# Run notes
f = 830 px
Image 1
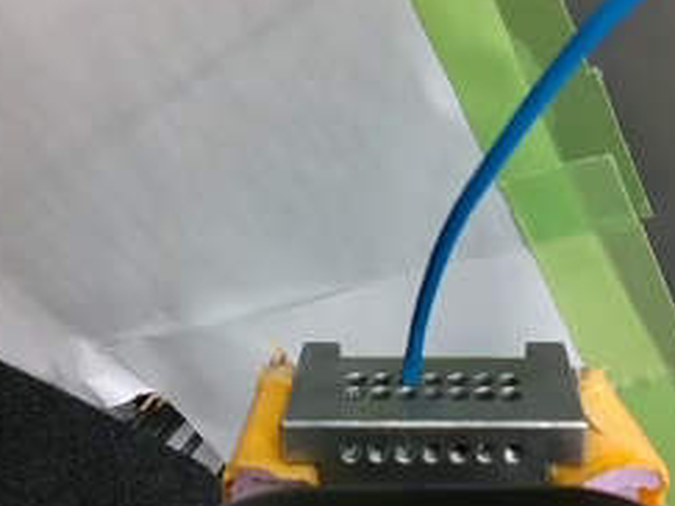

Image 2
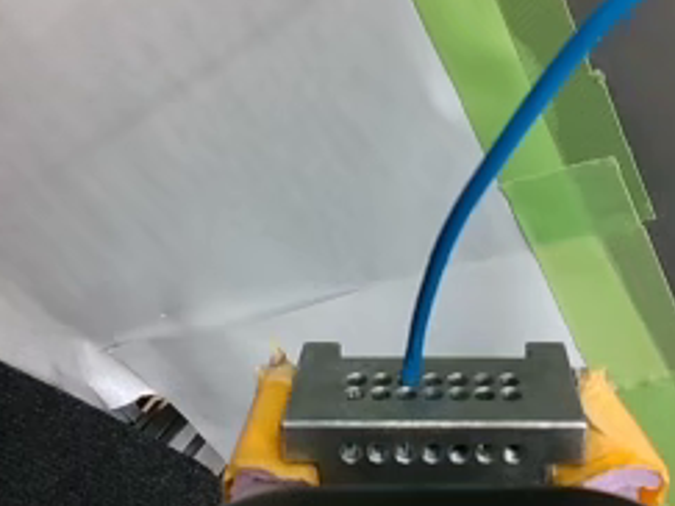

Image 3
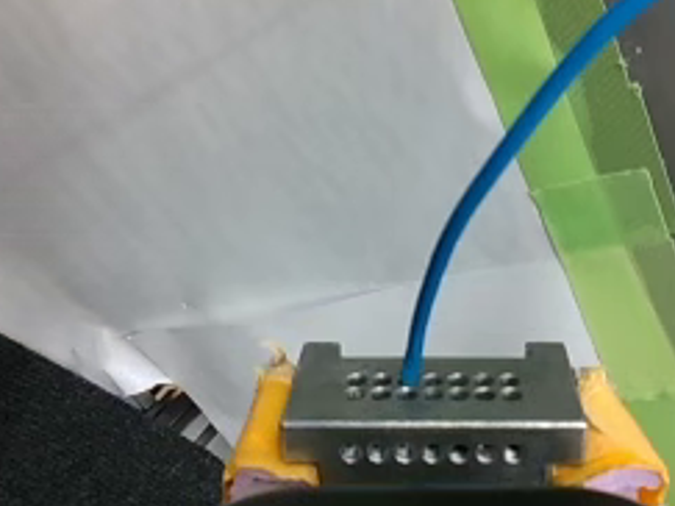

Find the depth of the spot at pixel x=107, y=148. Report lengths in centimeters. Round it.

Roughly 37 centimetres

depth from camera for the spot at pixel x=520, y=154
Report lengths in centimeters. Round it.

Roughly 26 centimetres

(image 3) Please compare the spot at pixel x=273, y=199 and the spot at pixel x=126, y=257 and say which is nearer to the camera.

The spot at pixel x=273, y=199

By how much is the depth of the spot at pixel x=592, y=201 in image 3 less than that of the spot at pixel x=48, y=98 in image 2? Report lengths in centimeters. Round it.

9 centimetres

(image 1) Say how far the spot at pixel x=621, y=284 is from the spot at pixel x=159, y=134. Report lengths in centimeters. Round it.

Roughly 18 centimetres

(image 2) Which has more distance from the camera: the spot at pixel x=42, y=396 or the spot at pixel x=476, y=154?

The spot at pixel x=42, y=396

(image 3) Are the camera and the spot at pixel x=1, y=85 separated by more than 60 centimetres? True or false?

False

